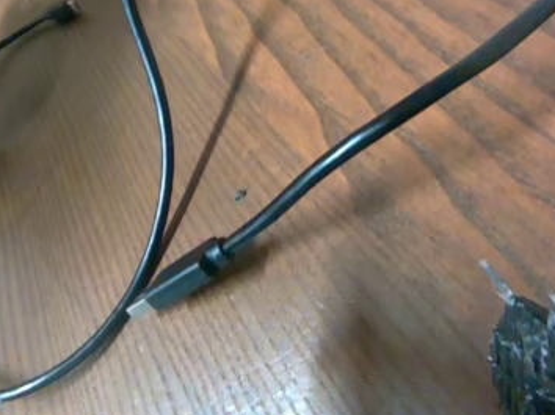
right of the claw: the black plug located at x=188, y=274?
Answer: No
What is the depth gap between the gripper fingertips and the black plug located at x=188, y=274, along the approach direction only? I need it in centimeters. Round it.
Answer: ~6 cm
